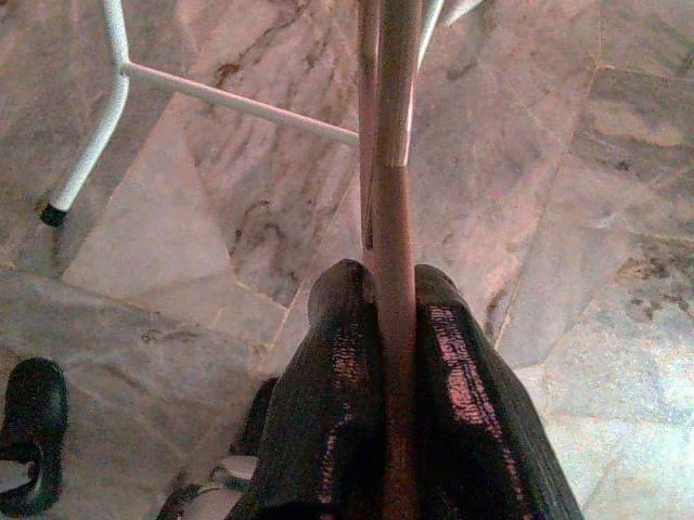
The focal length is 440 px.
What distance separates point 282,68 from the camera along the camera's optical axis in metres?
0.721

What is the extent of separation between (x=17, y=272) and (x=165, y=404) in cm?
28.5

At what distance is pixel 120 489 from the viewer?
1.938 feet

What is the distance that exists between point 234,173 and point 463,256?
0.383m

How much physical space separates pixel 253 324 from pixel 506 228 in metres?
0.433

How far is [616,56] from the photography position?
0.810m

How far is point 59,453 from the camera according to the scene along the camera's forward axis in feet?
1.927

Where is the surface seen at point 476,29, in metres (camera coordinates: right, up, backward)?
(0.231, 0.402, -0.775)

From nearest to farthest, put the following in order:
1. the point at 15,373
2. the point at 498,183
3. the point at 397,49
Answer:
the point at 397,49 → the point at 15,373 → the point at 498,183

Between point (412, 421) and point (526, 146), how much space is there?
2.546 ft

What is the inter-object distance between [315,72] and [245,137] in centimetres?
16.2

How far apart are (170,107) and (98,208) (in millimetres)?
191

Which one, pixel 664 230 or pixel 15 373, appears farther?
pixel 664 230

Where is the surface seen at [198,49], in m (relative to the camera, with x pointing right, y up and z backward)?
(-0.240, 0.336, -0.709)

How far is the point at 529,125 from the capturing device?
75.7cm

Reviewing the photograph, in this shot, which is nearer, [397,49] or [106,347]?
[397,49]

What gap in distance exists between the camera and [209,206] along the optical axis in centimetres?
66.9

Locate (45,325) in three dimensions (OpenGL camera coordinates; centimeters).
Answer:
(-42.7, -9.9, -61.7)

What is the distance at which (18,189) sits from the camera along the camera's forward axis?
643 mm

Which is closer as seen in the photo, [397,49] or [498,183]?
[397,49]

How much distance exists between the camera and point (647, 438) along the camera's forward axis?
0.690 meters

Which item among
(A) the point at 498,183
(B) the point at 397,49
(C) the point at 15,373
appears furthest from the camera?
(A) the point at 498,183

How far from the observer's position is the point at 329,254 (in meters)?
0.675
